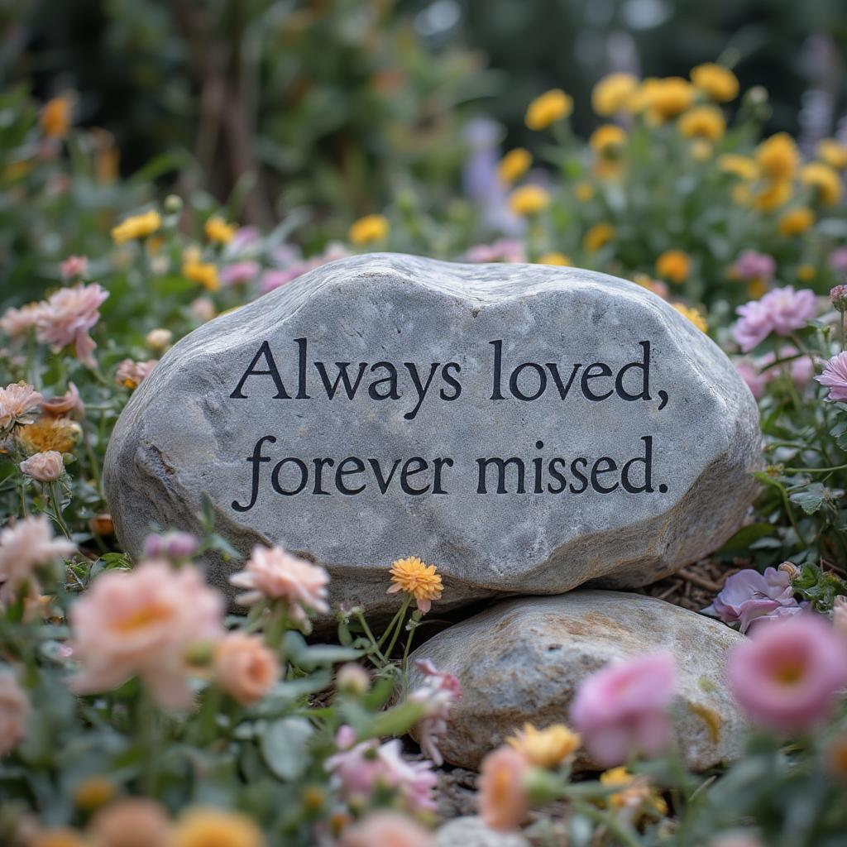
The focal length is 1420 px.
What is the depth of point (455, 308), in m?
0.76
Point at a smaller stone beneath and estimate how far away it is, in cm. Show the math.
Location: (570, 651)
Edges: (413, 667), (722, 672)
Size in the image = sqrt((722 - 413)**2 + (672 - 667)**2) = 309 px
Real size ~ 15.6 cm
Depth = focal length * real size / size in the image = 1420 * 15.6 / 309 = 71.7 cm
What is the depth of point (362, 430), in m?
0.76
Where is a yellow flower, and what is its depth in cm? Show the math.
Location: (545, 744)
Edges: (506, 743), (578, 744)
Size in the image = sqrt((578 - 506)**2 + (744 - 743)**2) = 72 px
Real size ~ 3.0 cm
Depth = focal length * real size / size in the image = 1420 * 3.0 / 72 = 59.2 cm
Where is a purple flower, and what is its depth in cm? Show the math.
Location: (753, 597)
Edges: (703, 610), (792, 590)
Size in the image = sqrt((792 - 703)**2 + (610 - 590)**2) = 91 px
Real size ~ 5.1 cm
Depth = focal length * real size / size in the image = 1420 * 5.1 / 91 = 79.6 cm
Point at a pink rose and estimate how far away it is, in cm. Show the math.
Location: (625, 708)
Edges: (590, 752), (671, 654)
Size in the image = sqrt((671 - 590)**2 + (752 - 654)**2) = 127 px
Real size ~ 4.7 cm
Depth = focal length * real size / size in the image = 1420 * 4.7 / 127 = 52.6 cm
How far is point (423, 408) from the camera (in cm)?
75.6
